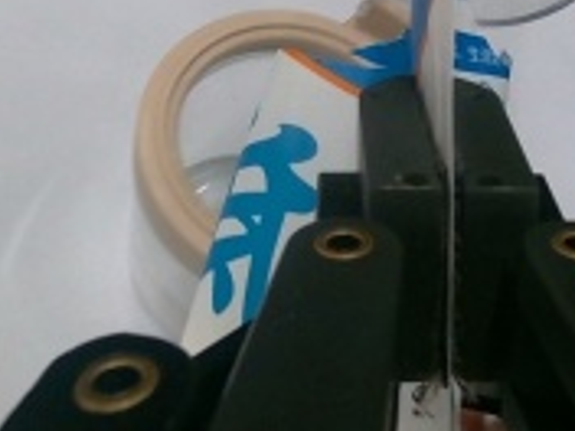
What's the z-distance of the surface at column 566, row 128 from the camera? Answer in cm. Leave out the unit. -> 32.0
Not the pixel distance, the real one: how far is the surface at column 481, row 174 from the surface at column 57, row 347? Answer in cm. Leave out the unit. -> 19.0
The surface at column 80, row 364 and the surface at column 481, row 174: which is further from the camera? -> surface at column 481, row 174
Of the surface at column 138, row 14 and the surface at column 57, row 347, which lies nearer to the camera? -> surface at column 57, row 347
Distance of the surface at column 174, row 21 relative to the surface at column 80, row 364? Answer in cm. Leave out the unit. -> 25.3
